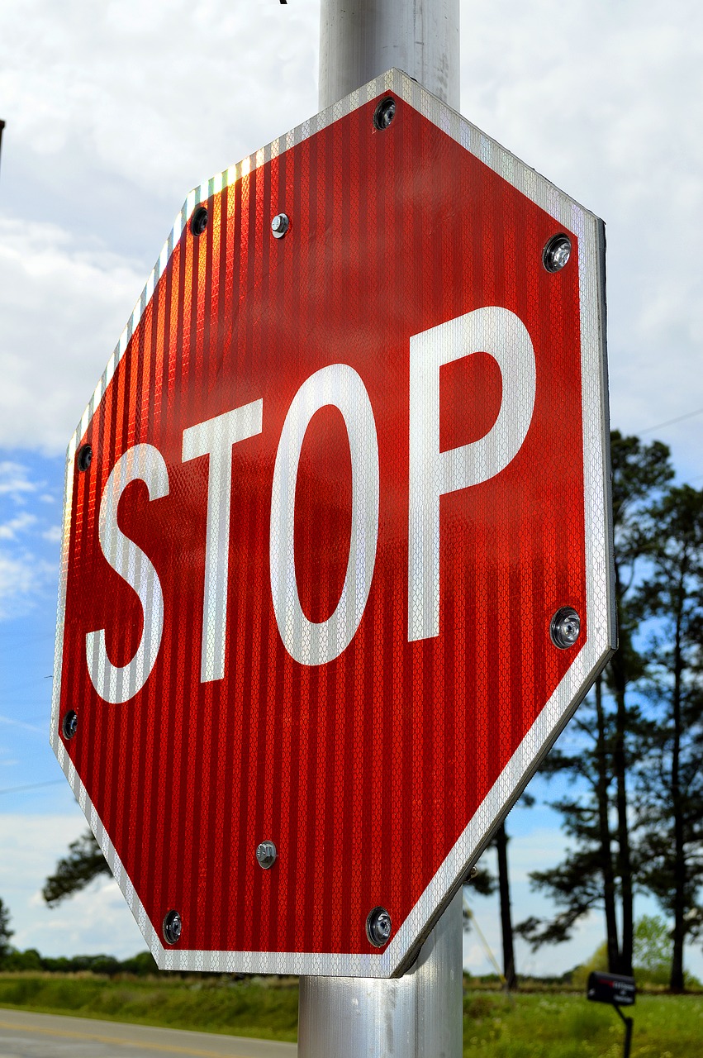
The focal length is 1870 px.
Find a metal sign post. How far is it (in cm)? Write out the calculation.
Pixel: (439, 963)
Endpoints: (387, 0), (387, 1051)
Span in pixels = 1051 - 0 = 1051 px
Real span ~ 93.0 cm
Depth = focal length * real span / span in pixels = 1870 * 93.0 / 1051 = 165.5 cm
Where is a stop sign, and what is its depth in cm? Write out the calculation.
Pixel: (337, 540)
Endpoints: (249, 966), (426, 97)
Span in pixels = sqrt((426 - 249)**2 + (966 - 97)**2) = 887 px
Real span ~ 78.4 cm
Depth = focal length * real span / span in pixels = 1870 * 78.4 / 887 = 165.3 cm
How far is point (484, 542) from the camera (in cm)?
150.0
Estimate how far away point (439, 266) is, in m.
1.623
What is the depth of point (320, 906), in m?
1.561
